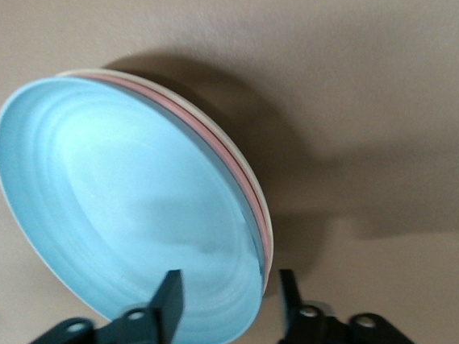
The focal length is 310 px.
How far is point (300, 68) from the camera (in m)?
0.16
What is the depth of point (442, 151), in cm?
15.6
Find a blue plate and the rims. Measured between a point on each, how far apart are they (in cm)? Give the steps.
Blue plate: pixel (128, 209), depth ≈ 21.0 cm
Rims: pixel (230, 298), depth ≈ 19.8 cm
Difference across the image ≈ 8.9 cm
Depth difference = 21.0 − 19.8 = 1.2 cm
Total distance = √(difference across the image² + depth difference²) = √(8.9² + 1.2²) = 9.0 cm
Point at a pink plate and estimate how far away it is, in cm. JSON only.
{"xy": [233, 165], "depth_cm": 14.9}
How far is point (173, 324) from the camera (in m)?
0.14
